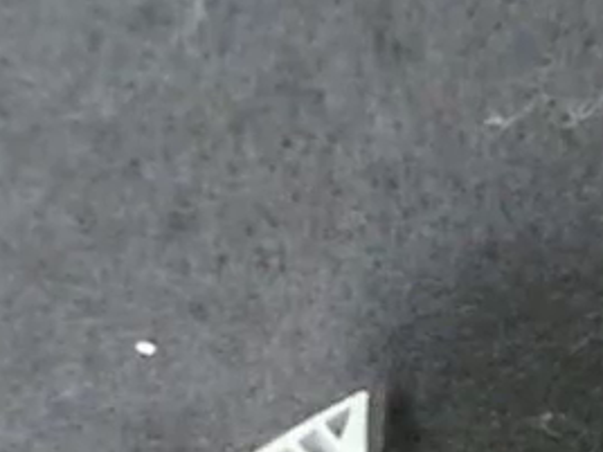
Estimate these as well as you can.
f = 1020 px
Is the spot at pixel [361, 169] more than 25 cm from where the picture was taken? No.
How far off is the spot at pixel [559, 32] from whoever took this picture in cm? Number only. 10.9
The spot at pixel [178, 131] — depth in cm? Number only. 11.9
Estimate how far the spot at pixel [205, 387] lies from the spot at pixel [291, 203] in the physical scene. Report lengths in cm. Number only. 2.6
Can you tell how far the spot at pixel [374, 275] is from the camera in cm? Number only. 12.0
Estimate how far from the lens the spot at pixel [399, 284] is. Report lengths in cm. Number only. 11.9
